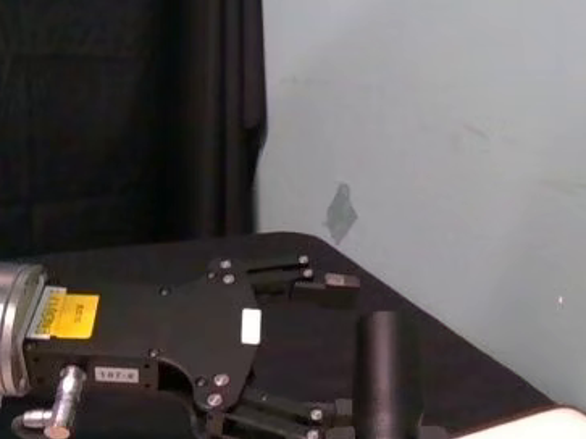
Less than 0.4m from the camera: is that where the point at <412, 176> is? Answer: no
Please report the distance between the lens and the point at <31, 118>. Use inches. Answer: approximately 33.1in
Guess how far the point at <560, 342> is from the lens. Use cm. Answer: approximately 47.0cm
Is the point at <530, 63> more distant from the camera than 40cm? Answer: yes
